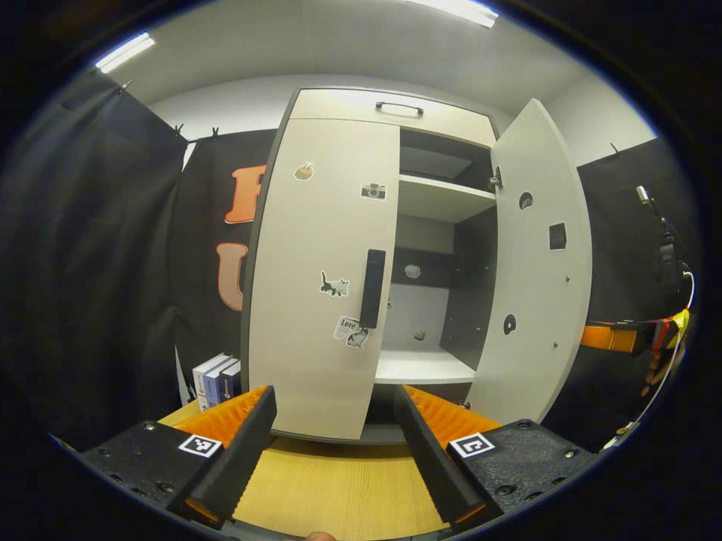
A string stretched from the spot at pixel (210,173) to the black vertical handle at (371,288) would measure 1.068 metres.
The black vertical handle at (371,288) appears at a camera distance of 0.405 metres.
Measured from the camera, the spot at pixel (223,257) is 0.910 metres away.
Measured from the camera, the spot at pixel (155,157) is 0.673 metres away.
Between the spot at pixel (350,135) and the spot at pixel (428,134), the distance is 0.187 metres.
